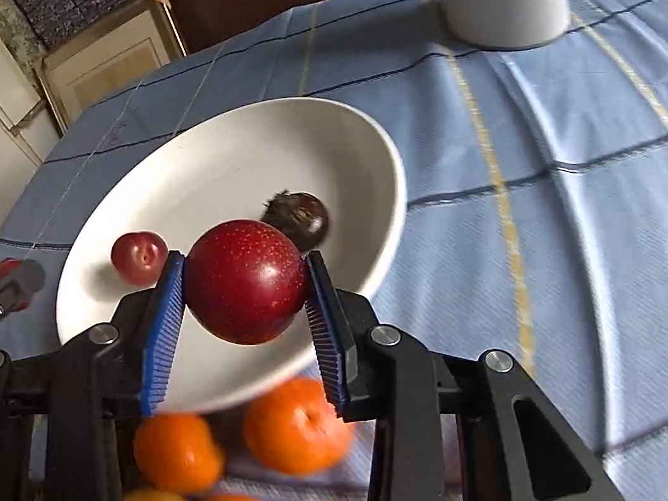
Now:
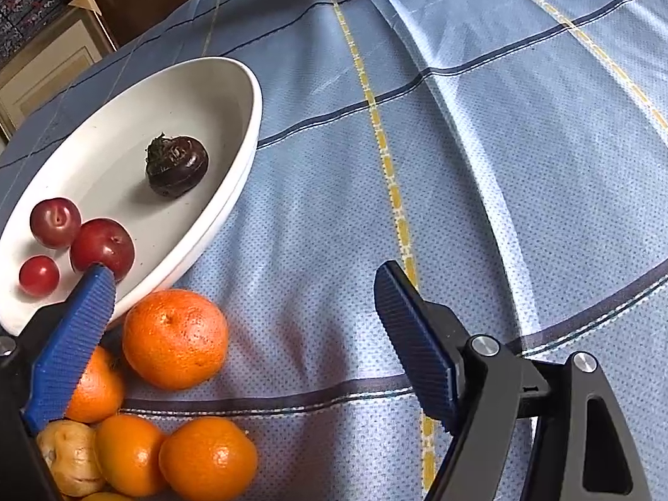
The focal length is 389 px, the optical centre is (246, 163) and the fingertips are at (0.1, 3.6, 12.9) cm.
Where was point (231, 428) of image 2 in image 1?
out of view
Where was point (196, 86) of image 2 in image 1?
[308, 128]
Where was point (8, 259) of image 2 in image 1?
[76, 286]
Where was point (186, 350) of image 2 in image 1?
[321, 445]
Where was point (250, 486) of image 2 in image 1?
out of view
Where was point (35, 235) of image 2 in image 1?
[117, 268]
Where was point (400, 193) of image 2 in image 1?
[528, 296]
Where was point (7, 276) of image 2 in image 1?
[74, 302]
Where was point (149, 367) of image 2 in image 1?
[271, 452]
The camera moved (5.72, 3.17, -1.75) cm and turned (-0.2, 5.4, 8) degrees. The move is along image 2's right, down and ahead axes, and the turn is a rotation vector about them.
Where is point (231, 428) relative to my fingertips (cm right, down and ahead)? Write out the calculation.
Match in image 1: out of view, so can't triangulate
Depth ≈ 11.8 cm
Right of the camera ≈ -0.5 cm
Down from the camera ≈ 9.7 cm
Offset = (right, down, depth) − fingertips = (-0.5, 9.7, 11.8) − (0.1, 3.6, 12.9) = (-0.6, 6.1, -1.1) cm
Is that point where the fingertips would close? no
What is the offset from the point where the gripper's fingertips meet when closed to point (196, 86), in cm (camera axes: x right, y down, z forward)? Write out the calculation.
Match in image 1: (308, 128)
Lens distortion: small
With the camera's turn undone = (308, 128) rotated by (0.2, -5.4, -8) degrees = (265, 121)
Parallax in x = 265 − 196 = 69 px
Pixels from centre = 265 − 246 = 19 px
Depth = (focal length × move right − pixels from centre × move ahead) ÷ parallax = (389 × 5.72 − 19 × (-1.75)) ÷ 69 = (2225.08 − (-33.25)) ÷ 69 = 2258.33 ÷ 69 = 32.7 cm
Right of the camera = (x − centre x) × depth ÷ focal length = (196 − 246) × 32.7 ÷ 389 = -4.2 cm
Down from the camera = (y − centre y) × depth ÷ focal length = (86 − 163) × 32.7 ÷ 389 = -6.5 cm
Offset = (right, down, depth) − fingertips = (-4.2, -6.5, 32.7) − (0.1, 3.6, 12.9) = (-4.3, -10.1, 19.8) cm
Is that point where the fingertips would close? no
